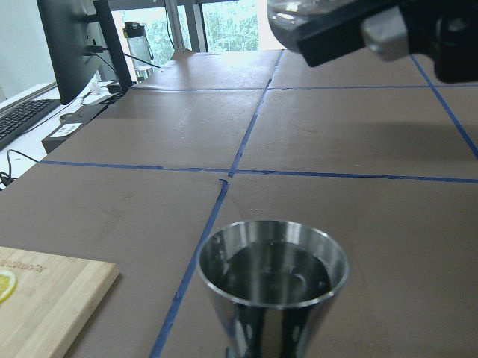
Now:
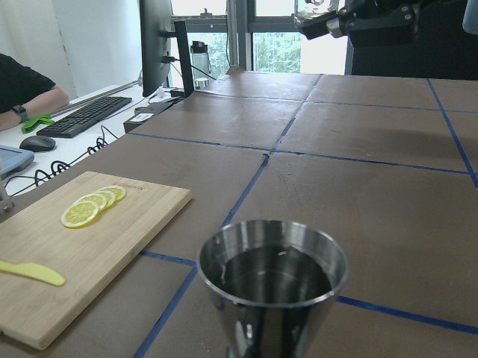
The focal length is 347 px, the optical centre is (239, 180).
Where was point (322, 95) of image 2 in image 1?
[286, 79]
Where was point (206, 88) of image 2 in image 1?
[147, 81]
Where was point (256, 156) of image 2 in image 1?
[210, 183]
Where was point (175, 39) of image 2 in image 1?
[97, 23]
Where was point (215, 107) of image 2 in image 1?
[157, 109]
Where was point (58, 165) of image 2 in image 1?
out of view
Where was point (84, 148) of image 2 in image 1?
out of view
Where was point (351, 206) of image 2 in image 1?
[348, 261]
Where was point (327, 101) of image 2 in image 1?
[293, 86]
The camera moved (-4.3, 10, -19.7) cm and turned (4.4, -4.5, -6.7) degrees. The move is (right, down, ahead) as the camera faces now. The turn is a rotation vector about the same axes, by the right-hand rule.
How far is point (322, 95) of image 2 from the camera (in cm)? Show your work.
Match in image 1: (286, 79)
Lens distortion: small
Corrected for the turn = (286, 79) rotated by (-4.4, 4.5, 6.7) degrees = (323, 114)
Parallax in y = 114 − 95 = 19 px
Pixels from centre = 114 − 180 = -66 px
Depth = (focal length × move down − pixels from centre × move ahead) / parallax = (347 × 10 − (-66) × (-19.7)) / 19 = (3470 − 1300.2) / 19 = 2169.8 / 19 = 114.2 cm
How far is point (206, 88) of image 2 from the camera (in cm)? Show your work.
Match in image 1: (147, 81)
Lens distortion: small
Corrected for the turn = (147, 81) rotated by (-4.4, 4.5, 6.7) degrees = (187, 102)
Parallax in x = 187 − 206 = -19 px
Pixels from centre = 187 − 239 = -52 px
Depth = (focal length × move right − pixels from centre × move ahead) / parallax = (347 × (-4.3) − (-52) × (-19.7)) / (-19) = (-1492.1 − 1024.4) / (-19) = -2516.5 / (-19) = 132.4 cm
